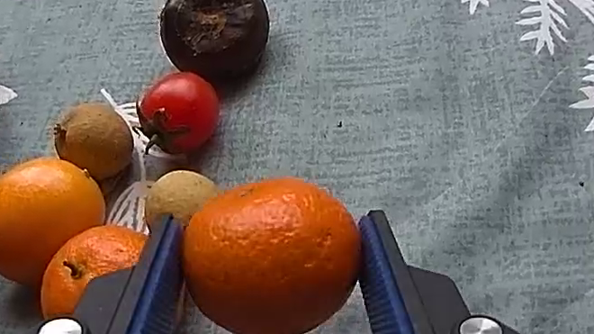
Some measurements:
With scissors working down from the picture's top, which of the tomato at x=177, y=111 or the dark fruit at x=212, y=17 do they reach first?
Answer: The dark fruit.
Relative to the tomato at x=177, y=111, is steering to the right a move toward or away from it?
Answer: Away from.
